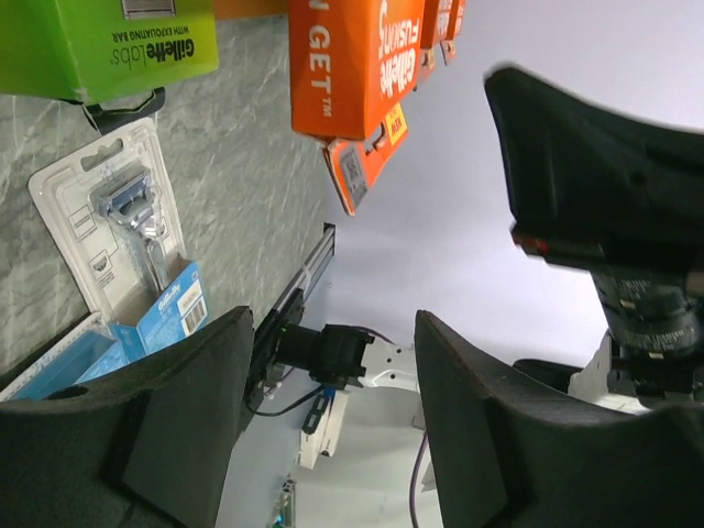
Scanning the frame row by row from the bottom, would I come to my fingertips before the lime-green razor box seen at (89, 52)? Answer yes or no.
yes

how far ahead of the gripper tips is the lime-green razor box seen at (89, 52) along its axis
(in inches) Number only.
3.0

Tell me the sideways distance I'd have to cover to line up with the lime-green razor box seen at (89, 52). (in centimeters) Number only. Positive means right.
-9.0

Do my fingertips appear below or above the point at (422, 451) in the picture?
above

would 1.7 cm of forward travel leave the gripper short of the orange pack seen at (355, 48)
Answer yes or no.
yes

